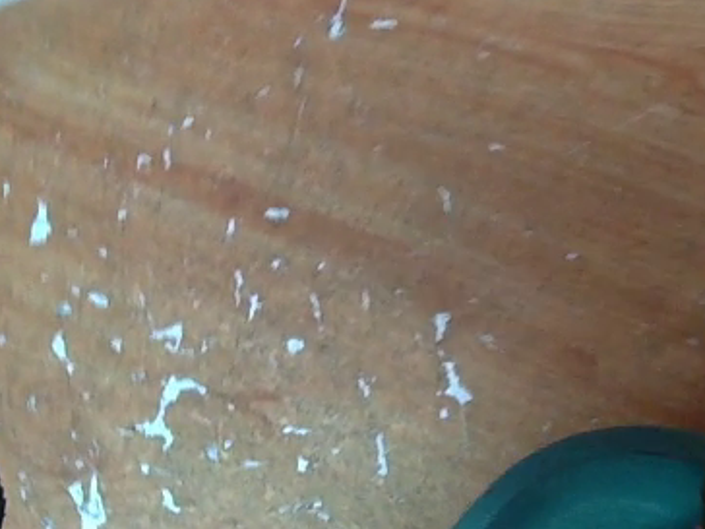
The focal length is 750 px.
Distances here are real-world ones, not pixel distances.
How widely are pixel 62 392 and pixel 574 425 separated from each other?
18.2 cm

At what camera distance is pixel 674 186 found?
249mm

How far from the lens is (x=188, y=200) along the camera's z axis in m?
0.29

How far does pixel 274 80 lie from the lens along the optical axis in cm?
29.3

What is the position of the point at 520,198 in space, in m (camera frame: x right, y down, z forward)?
(0.058, -0.023, 0.260)

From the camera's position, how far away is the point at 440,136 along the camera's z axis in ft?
0.89

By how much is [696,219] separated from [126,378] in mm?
205

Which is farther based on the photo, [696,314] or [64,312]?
[64,312]

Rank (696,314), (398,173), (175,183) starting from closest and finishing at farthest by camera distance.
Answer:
(696,314)
(398,173)
(175,183)

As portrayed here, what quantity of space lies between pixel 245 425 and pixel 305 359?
3.0 cm

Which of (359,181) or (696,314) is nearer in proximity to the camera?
(696,314)

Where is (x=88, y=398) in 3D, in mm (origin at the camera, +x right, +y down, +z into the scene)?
(-97, 49, 280)

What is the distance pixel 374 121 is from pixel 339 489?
0.13 meters

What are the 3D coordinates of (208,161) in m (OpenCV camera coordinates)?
(-0.056, -0.040, 0.292)

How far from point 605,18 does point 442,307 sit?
12.1 centimetres

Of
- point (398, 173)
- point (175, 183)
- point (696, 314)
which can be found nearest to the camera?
point (696, 314)

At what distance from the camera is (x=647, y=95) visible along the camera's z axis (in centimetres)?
25.8

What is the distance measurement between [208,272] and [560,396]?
13.1 cm

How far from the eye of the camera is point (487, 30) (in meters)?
0.28

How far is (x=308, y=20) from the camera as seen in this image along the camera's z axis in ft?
0.97

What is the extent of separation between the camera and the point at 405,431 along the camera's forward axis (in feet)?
0.82

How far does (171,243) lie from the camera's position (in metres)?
0.29

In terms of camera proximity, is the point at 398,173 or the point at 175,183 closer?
the point at 398,173
